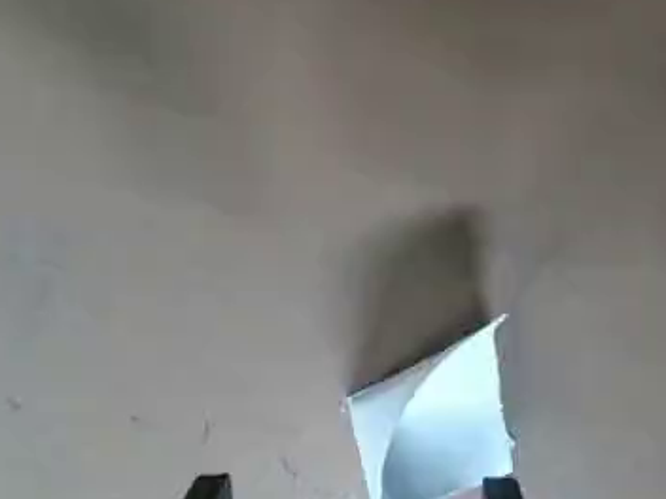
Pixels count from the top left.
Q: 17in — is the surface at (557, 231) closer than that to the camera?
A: yes
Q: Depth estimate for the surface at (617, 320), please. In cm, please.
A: It's about 21.1cm away.
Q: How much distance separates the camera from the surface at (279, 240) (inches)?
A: 8.0in.
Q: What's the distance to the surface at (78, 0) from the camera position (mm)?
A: 184mm, roughly.
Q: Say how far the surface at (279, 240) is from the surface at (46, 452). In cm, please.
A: Straight line: 9.6cm.
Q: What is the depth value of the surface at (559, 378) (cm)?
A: About 21.7cm.
